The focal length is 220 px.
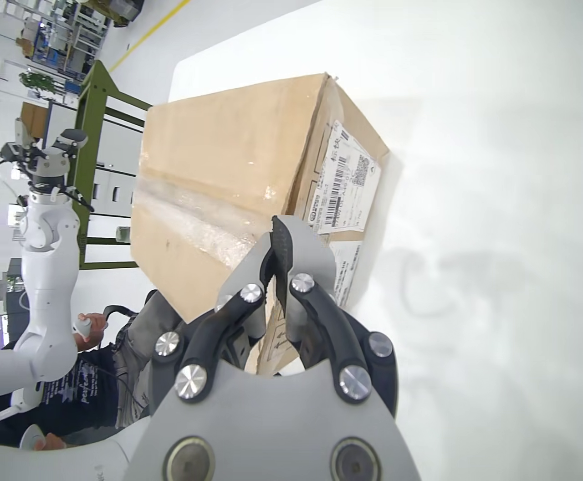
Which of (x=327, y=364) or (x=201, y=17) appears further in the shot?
(x=201, y=17)

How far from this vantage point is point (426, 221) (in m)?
0.231

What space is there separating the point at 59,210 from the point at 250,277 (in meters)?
0.594

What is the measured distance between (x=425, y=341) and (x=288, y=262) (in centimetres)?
23.0

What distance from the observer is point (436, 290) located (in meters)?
0.224

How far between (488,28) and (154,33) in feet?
11.260

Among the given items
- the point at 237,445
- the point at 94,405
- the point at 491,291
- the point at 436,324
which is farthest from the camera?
the point at 94,405

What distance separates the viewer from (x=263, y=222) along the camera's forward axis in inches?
6.28

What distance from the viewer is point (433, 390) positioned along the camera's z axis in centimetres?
22.2

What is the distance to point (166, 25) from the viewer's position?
2.128m

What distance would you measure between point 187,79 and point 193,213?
0.573 meters

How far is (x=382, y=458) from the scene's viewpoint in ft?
0.137

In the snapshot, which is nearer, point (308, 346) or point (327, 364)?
point (327, 364)

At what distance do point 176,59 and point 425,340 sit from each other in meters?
2.673

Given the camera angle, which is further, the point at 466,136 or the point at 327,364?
the point at 466,136

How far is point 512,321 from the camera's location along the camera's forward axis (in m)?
0.182

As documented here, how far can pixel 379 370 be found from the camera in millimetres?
61

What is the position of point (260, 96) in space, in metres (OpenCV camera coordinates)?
(-0.018, -0.105, 0.166)

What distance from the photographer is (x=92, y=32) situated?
3463 millimetres

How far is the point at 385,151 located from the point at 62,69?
6437 millimetres

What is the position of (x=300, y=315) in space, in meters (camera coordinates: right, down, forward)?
(0.007, 0.033, 0.083)

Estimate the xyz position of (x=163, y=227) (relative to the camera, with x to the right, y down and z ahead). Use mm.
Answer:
(-143, -4, 258)

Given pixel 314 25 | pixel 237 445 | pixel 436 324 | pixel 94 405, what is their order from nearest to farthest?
pixel 237 445 < pixel 436 324 < pixel 314 25 < pixel 94 405
